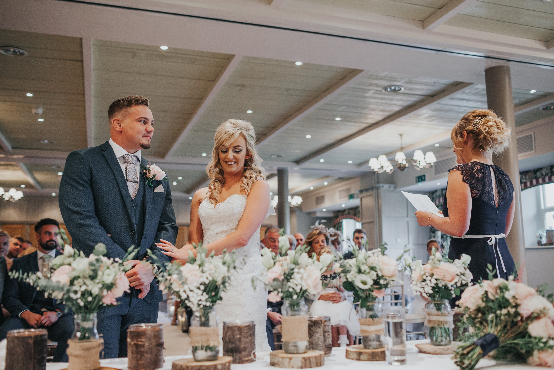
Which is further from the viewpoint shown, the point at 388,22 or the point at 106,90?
the point at 106,90

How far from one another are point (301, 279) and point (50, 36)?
4.73 meters

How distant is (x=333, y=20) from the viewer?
4.45 m

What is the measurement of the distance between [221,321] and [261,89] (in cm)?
495

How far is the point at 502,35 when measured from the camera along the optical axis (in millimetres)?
5102

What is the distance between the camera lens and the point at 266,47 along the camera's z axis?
4.84 meters

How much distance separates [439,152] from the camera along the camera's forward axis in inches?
428

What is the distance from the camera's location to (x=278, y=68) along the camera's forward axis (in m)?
5.95

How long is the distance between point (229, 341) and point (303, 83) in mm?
5385

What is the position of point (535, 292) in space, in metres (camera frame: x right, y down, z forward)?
(0.84, 0.35, 1.48)

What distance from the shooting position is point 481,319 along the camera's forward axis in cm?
154

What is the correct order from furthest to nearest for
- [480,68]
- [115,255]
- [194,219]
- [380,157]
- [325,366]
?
[380,157] > [480,68] > [194,219] > [115,255] > [325,366]

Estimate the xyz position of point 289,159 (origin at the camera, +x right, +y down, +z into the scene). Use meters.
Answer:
(0.33, -0.65, 11.62)

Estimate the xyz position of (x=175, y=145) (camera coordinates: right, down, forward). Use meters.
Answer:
(-2.12, -0.83, 9.51)

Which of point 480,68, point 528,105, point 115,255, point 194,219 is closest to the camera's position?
point 115,255

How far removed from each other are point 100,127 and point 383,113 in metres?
5.19

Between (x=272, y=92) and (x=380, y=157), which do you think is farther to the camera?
(x=380, y=157)

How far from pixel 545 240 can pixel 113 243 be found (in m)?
9.64

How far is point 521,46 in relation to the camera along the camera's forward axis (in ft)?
16.7

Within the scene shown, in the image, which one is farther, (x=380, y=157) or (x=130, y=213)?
(x=380, y=157)

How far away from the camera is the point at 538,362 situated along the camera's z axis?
1.47 m

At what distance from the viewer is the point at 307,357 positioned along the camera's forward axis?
4.90 feet

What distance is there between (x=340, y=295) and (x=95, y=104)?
504 centimetres
